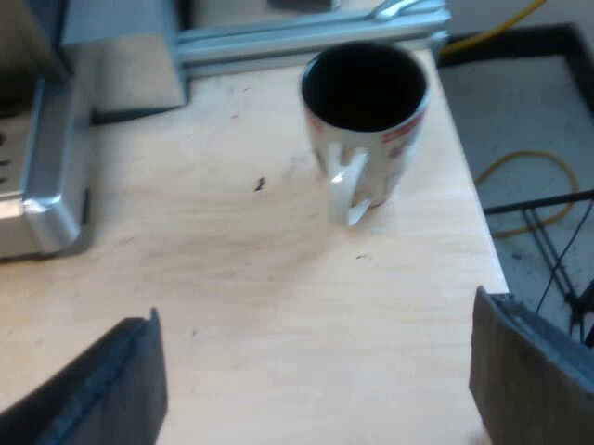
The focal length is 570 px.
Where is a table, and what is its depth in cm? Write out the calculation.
Pixel: (269, 287)
Endpoints: (91, 247), (493, 247)
Span in the image = 493 - 91 = 402 px
Real span ~ 30.0 cm
Depth = focal length * real span / span in the image = 570 * 30.0 / 402 = 42.5 cm
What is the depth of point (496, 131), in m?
1.406
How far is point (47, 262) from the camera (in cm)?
43.2
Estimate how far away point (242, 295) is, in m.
0.404
